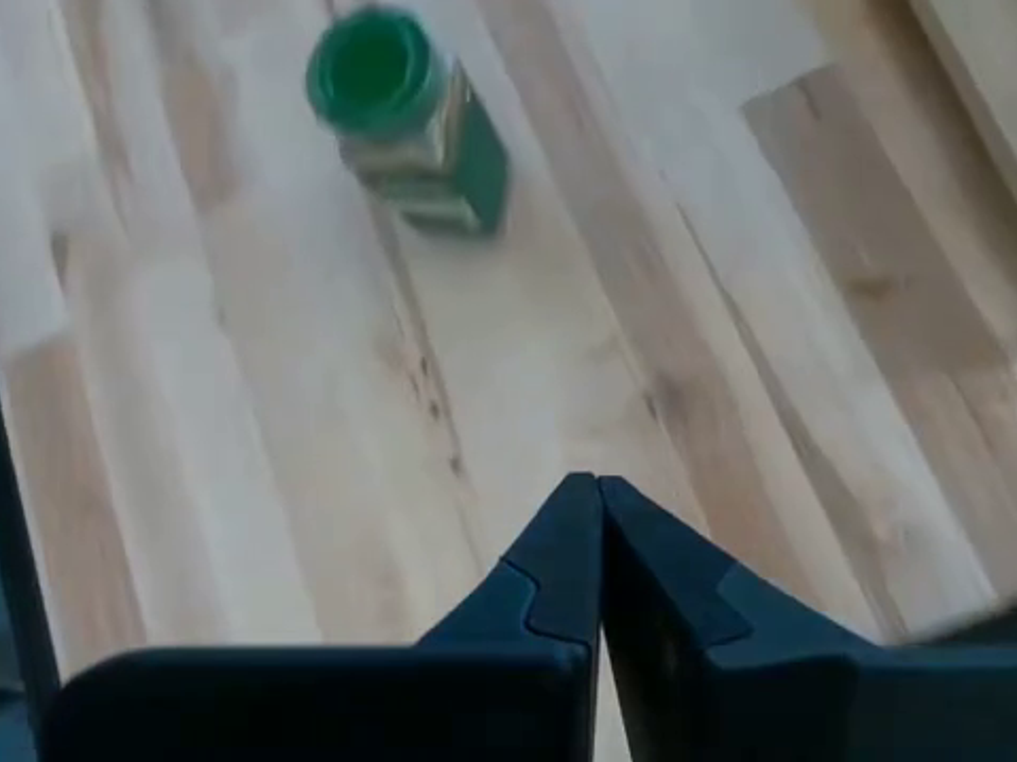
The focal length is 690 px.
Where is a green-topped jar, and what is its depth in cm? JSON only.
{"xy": [389, 92], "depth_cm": 22.1}
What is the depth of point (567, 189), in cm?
31.5
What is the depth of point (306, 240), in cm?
34.0
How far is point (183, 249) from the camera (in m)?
0.35
